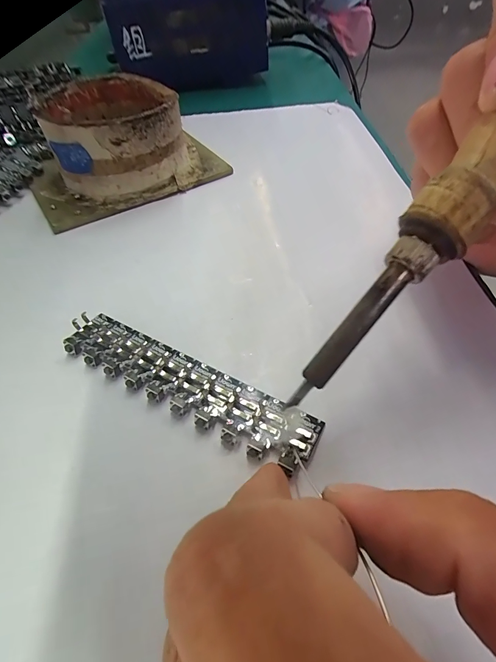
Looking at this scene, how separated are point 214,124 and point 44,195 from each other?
161mm

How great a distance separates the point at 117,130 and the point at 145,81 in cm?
6.9

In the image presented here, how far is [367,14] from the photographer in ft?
3.269

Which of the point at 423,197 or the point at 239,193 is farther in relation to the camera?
the point at 239,193

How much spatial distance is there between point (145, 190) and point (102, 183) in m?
0.025

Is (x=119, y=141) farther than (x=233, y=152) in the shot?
No

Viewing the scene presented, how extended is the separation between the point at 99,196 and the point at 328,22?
3.618 ft

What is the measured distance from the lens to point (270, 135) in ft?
1.032

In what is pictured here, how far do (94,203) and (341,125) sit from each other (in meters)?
0.253

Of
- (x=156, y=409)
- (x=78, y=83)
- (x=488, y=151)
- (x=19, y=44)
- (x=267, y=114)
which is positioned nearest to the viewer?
(x=488, y=151)

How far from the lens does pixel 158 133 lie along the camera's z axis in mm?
205

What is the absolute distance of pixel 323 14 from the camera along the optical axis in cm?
94.5

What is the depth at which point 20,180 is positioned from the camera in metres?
0.229

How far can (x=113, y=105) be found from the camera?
0.250 m

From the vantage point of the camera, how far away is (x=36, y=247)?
200 millimetres

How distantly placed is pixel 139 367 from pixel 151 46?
0.317 m

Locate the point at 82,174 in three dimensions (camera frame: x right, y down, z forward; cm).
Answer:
(-9.8, -9.3, 21.1)

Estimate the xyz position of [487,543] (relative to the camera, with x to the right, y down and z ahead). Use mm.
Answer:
(43, 38, 63)

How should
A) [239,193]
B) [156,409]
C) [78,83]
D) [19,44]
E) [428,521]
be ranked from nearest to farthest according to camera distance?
[428,521], [156,409], [78,83], [239,193], [19,44]

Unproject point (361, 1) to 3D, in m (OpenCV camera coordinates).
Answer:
(0.307, -0.895, 0.964)

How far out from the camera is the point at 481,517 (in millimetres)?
67

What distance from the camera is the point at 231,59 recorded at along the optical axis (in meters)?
0.343

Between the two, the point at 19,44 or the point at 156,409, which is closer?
the point at 156,409
